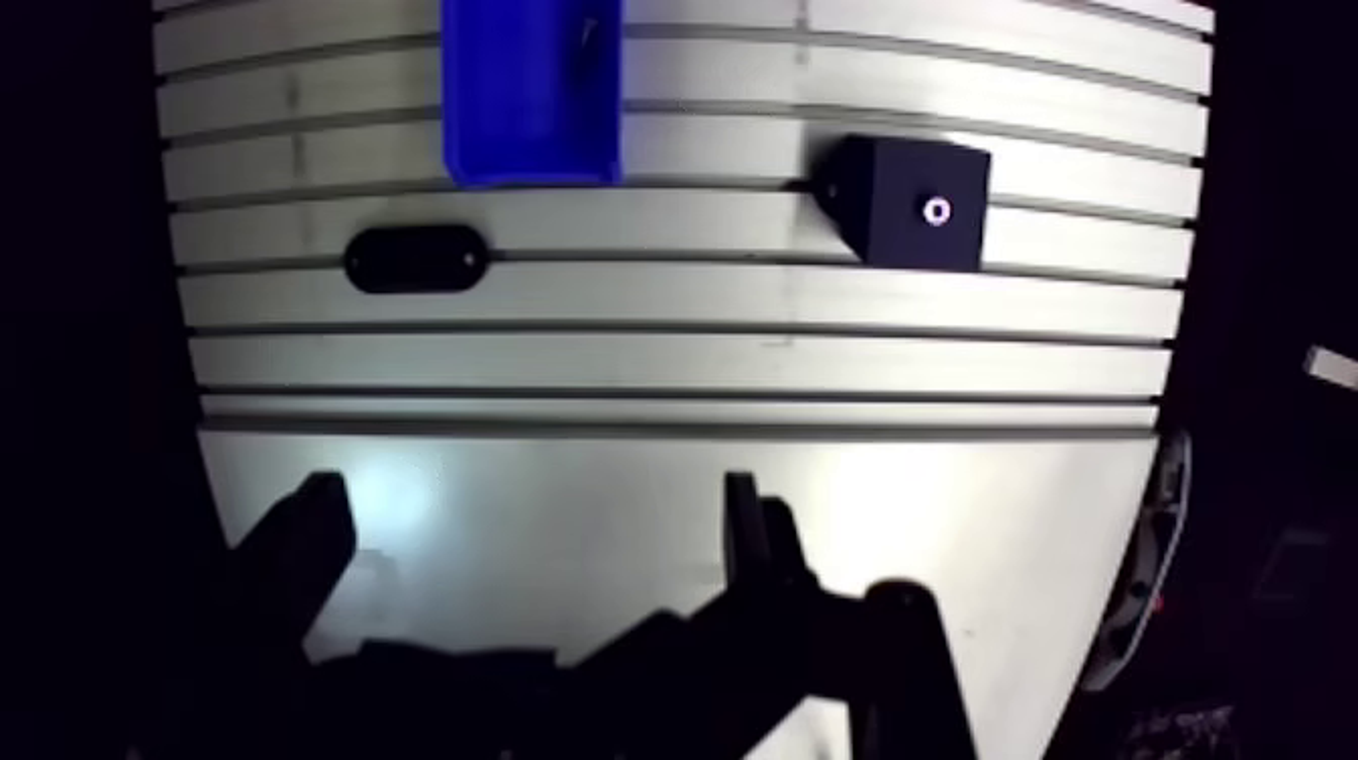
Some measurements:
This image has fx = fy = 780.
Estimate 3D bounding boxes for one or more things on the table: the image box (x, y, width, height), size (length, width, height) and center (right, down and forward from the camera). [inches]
black oval plastic part: [344, 224, 145, 69], [3.9, 1.6, 0.9], [-7.0, -3.3, 19.6] in

